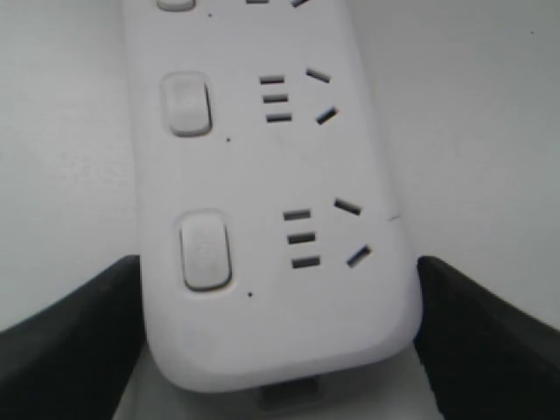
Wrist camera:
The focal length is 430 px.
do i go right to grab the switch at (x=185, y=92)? No.
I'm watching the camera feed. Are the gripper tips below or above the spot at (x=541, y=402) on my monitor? Above.
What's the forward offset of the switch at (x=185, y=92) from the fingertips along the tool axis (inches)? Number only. 0.6
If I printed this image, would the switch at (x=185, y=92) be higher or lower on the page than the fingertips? Higher.
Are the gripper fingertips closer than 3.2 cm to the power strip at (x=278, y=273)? Yes.
